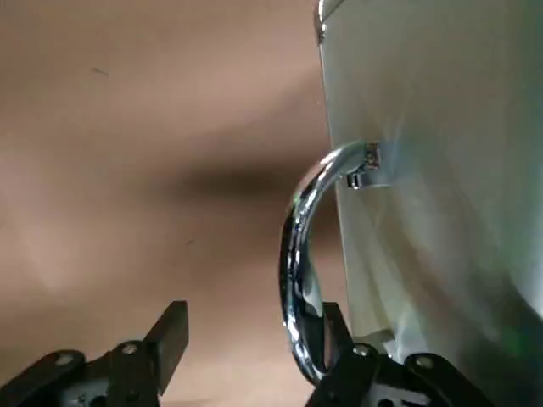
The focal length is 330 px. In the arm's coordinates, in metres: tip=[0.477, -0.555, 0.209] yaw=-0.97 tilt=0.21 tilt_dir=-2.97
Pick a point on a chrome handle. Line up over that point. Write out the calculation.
Chrome handle: at (349, 160)
Spot straight below the gripper: (285, 195)
Gap right in the picture ≈ 0.043 m
Gap up in the picture ≈ 0.070 m
Picture right, in the arm's axes = (cos(yaw), sin(yaw)) = (cos(-0.97), sin(-0.97)) = (0.565, -0.825)
Picture up, in the arm's axes = (-sin(yaw), cos(yaw)) = (0.825, 0.565)
Move = gap right * picture right + gap up * picture up = 0.043 * (0.565, -0.825) + 0.070 * (0.825, 0.565) = (0.082, 0.004) m
New position = tip + move = (0.477, -0.555) + (0.082, 0.004) = (0.559, -0.551) m
Length of the move = sqrt(0.082^2 + 0.004^2) = 0.082 m
Lined up before the move (within 0.02 m)? 0.082 >= 0.02, so no
